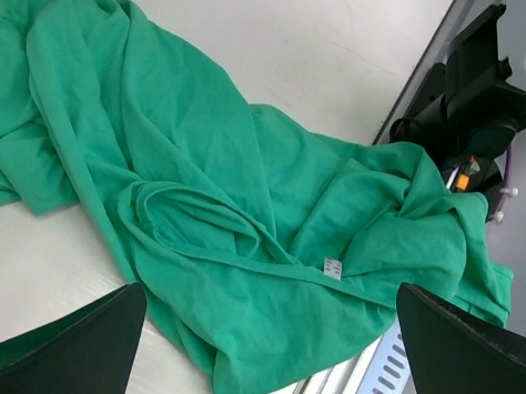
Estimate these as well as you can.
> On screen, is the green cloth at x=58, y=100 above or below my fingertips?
above
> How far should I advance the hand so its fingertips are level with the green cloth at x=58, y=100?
177 millimetres
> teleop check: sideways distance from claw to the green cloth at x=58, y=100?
left: 144 millimetres
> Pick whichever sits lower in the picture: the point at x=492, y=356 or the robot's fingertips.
the point at x=492, y=356
